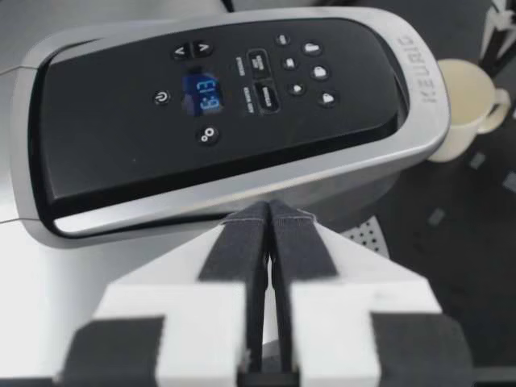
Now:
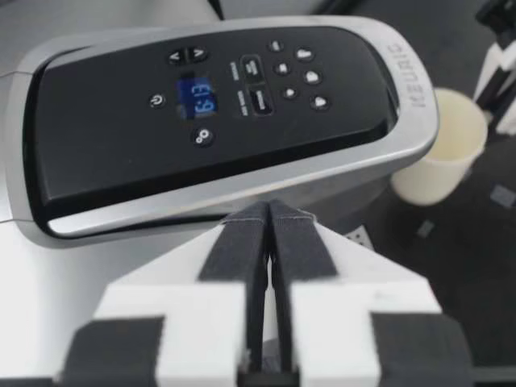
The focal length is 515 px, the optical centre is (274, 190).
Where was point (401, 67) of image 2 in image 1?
[412, 60]
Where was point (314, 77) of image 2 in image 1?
[322, 73]
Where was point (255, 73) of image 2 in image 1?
[261, 69]
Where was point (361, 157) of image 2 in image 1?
[369, 155]
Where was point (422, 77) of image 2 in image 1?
[434, 71]
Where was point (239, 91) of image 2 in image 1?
[245, 87]
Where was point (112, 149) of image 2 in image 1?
[117, 147]
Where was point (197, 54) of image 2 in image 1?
[202, 48]
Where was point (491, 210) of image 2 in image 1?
[505, 199]
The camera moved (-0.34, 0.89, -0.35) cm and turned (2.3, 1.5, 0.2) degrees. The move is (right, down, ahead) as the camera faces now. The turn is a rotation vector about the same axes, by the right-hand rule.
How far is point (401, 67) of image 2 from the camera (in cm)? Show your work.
In image 1: (412, 60)
Lens distortion: small
Corrected for the turn = (412, 60) rotated by (-2.3, -1.5, -0.2) degrees = (396, 82)
Shift in y = 82 - 67 = 15 px
Pixels from centre = 82 - 190 = -108 px
Depth = (focal length * move down - pixels from centre * move ahead) / shift = (515 * 0.89 - (-108) * (-0.35)) / 15 = (458.35 - 37.8) / 15 = 420.55 / 15 = 28.0 cm
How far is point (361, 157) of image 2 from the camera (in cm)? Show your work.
In image 1: (369, 155)
Lens distortion: small
Corrected for the turn = (369, 155) rotated by (-2.3, -1.5, -0.2) degrees = (355, 176)
Shift in y = 176 - 157 = 19 px
Pixels from centre = 176 - 190 = -14 px
Depth = (focal length * move down - pixels from centre * move ahead) / shift = (515 * 0.89 - (-14) * (-0.35)) / 19 = (458.35 - 4.9) / 19 = 453.45 / 19 = 23.9 cm
